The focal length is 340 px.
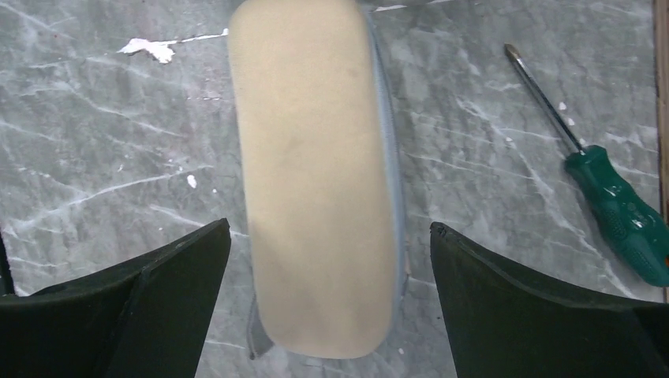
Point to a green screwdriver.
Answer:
(616, 201)

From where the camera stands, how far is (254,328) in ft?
0.726

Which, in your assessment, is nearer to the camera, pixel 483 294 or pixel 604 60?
pixel 483 294

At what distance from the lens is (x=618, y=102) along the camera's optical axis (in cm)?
19.7

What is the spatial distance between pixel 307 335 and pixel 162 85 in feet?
0.553

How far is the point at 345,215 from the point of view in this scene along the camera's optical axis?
0.493 ft

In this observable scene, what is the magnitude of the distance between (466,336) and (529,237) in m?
0.131

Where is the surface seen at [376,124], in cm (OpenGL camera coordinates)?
(1.6, 2.7, -14.8)

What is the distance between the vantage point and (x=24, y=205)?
22.0 cm

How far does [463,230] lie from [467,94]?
0.082 meters

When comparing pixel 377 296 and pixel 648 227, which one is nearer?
pixel 377 296

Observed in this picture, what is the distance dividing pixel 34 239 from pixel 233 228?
5.29 inches

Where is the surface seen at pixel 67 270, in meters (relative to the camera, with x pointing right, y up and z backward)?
(-0.181, -0.055, -0.224)

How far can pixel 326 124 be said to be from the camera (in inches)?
5.79

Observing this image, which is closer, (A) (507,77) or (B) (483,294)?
(B) (483,294)

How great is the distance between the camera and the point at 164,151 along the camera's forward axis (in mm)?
212

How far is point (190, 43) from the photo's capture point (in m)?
0.204

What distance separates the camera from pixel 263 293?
0.160m
